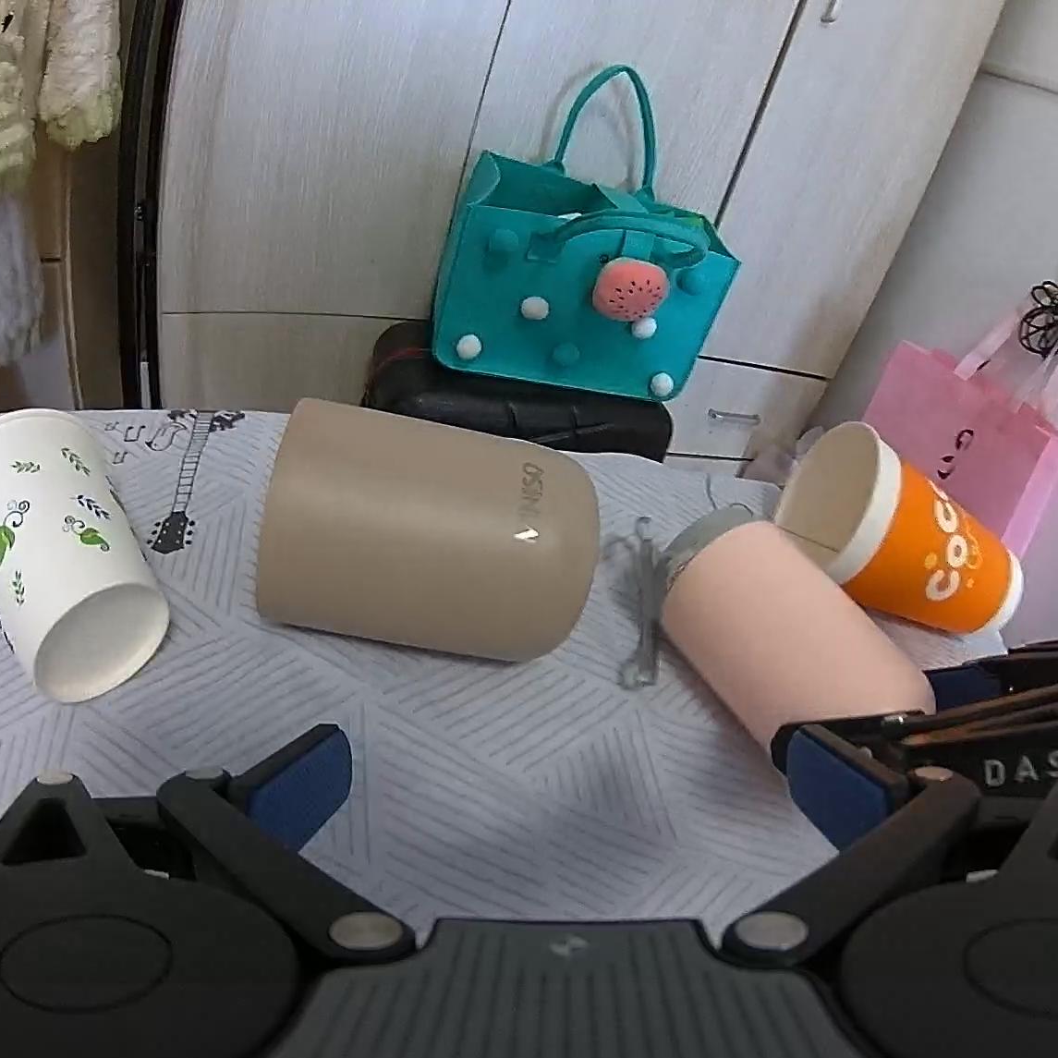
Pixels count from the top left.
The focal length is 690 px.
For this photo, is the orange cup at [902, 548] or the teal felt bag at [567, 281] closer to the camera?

the orange cup

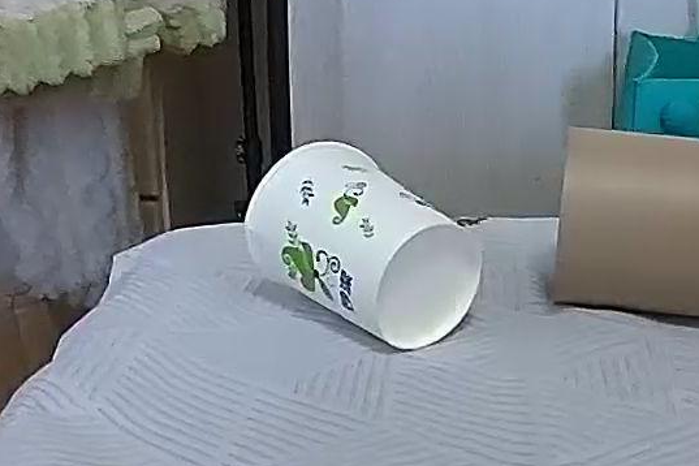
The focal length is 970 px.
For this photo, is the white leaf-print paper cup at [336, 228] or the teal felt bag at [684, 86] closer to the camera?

the white leaf-print paper cup

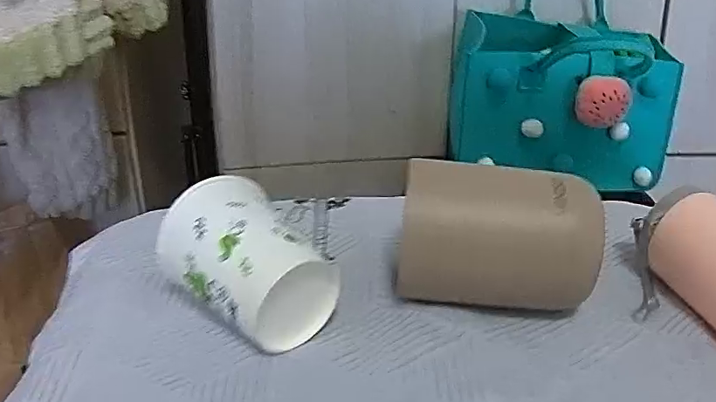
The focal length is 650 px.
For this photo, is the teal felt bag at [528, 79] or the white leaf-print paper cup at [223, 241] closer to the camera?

the white leaf-print paper cup

